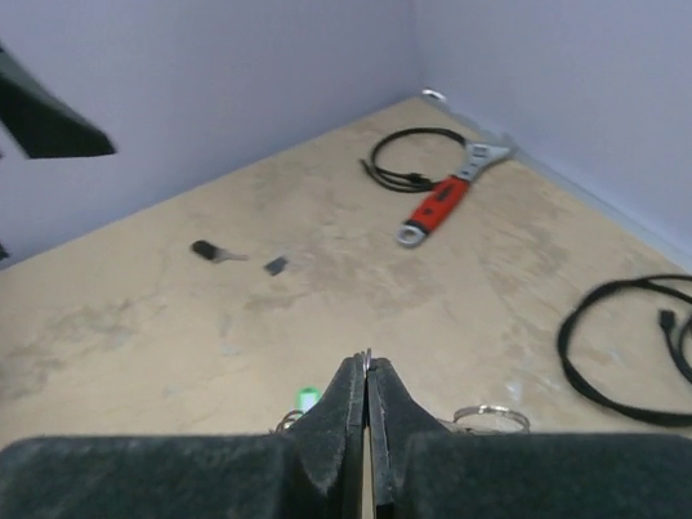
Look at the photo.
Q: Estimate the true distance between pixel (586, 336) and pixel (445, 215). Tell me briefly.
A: Roughly 23.3 cm.
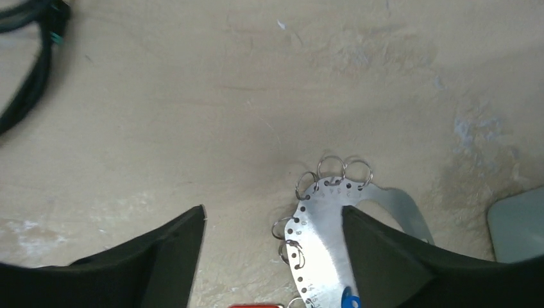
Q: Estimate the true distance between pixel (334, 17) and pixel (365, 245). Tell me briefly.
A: Roughly 18.2 cm.
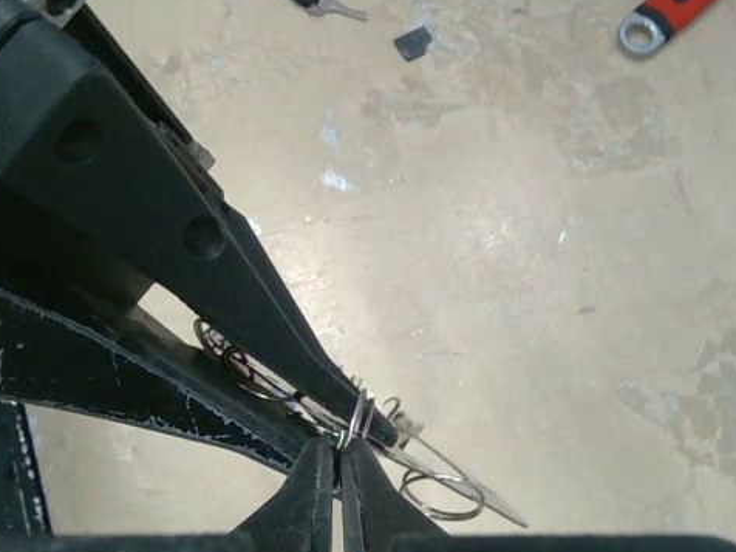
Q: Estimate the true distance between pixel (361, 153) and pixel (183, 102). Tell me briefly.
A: Roughly 14.3 cm.
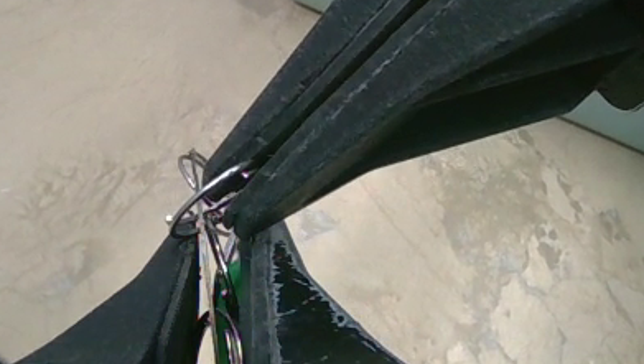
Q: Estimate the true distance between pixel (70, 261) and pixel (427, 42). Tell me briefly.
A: Roughly 38.8 cm.
